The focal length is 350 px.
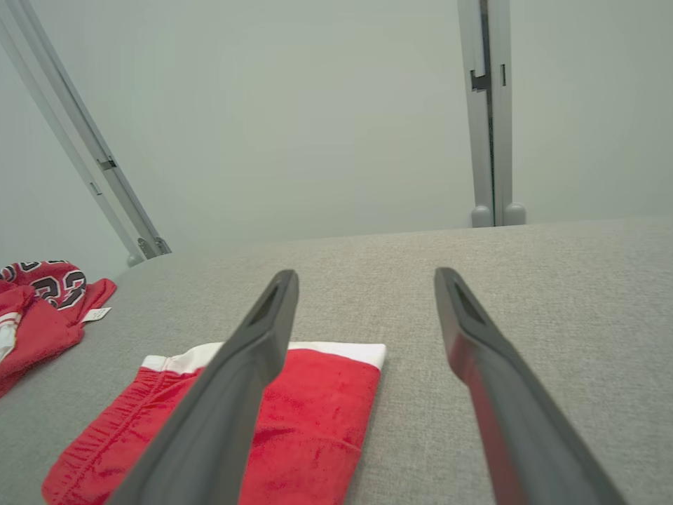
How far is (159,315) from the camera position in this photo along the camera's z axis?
40.7 cm

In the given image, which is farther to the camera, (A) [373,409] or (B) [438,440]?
(A) [373,409]

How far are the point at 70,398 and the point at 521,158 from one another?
0.744 m

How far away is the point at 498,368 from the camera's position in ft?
0.235

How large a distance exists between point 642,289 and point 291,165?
71.2cm

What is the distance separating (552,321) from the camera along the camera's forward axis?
23.9cm

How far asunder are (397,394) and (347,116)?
2.037ft

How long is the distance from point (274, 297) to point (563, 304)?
246 millimetres

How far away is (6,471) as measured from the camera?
0.905ft

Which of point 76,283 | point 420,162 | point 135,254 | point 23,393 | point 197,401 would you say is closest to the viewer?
point 197,401

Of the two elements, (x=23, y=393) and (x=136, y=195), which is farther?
(x=136, y=195)

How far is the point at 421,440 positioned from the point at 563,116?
0.618m

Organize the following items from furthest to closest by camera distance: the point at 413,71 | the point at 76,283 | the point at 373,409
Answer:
the point at 413,71, the point at 76,283, the point at 373,409

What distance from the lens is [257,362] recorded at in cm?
7.8

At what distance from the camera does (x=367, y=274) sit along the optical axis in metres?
0.363

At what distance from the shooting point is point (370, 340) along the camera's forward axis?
0.902 ft

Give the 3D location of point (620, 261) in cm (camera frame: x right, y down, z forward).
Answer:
(24.2, 0.8, 27.7)

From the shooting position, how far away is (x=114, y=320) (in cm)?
43.4

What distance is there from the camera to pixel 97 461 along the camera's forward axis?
0.184 metres

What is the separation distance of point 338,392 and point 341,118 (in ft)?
2.086

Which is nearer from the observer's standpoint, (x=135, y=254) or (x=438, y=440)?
(x=438, y=440)

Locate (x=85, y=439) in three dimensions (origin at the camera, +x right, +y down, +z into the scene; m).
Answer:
(-0.139, 0.104, 0.194)

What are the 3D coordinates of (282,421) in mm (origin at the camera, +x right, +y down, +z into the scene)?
(-30, 95, 195)
